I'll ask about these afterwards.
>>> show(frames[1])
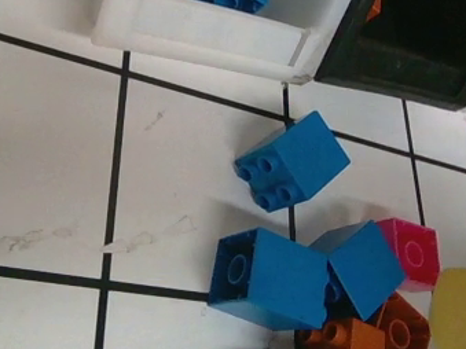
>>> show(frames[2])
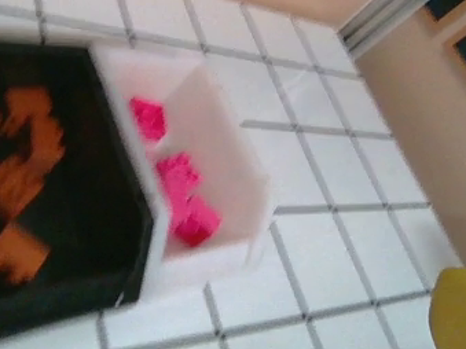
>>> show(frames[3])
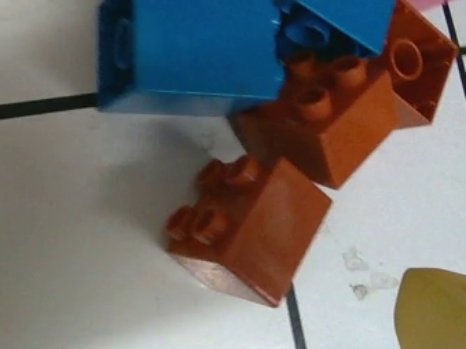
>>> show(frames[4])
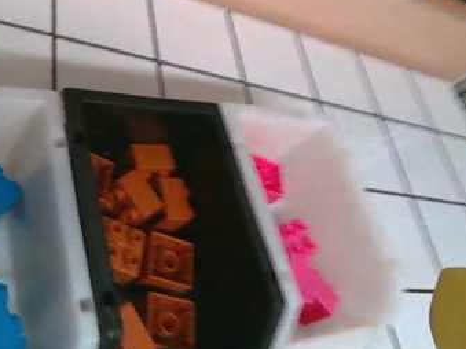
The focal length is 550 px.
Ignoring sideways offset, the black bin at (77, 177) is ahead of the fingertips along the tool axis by seventeen centimetres.
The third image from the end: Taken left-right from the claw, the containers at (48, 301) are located six centimetres left.
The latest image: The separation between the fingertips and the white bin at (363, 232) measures thirty-five centimetres.
